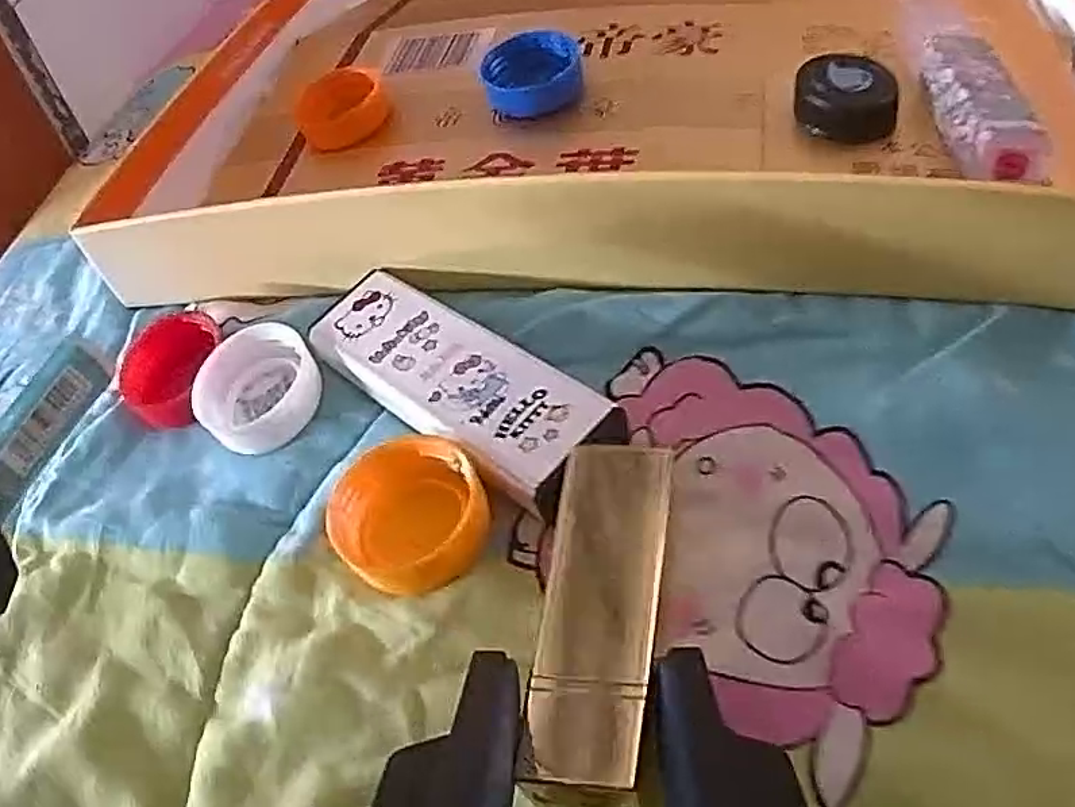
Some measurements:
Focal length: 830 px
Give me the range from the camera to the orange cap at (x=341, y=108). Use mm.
around 245 mm
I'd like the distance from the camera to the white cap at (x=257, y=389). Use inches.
around 7.1 in
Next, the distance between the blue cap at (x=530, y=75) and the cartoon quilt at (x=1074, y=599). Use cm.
around 20.7 cm
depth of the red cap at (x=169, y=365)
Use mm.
around 192 mm
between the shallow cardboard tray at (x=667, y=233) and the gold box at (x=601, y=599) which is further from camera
the shallow cardboard tray
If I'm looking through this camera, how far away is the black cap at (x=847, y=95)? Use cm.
around 19.8 cm
